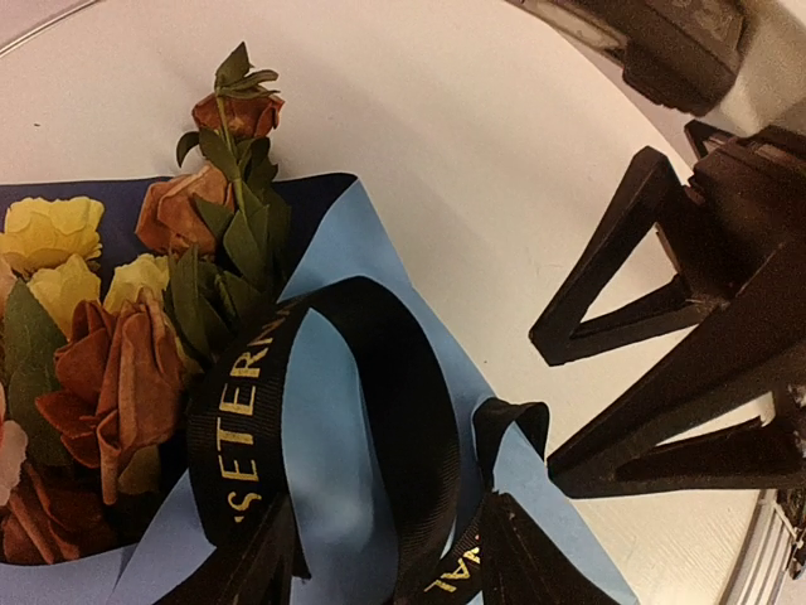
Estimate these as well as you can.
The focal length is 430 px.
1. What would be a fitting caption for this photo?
A bouquet of yellow and rusty-orange flowers lies on a white surface beside black gripper fingers.
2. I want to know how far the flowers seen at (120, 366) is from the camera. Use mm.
85 mm
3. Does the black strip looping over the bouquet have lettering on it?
Yes, it does
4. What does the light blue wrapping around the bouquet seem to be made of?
Paper
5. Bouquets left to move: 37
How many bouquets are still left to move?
37 bouquets
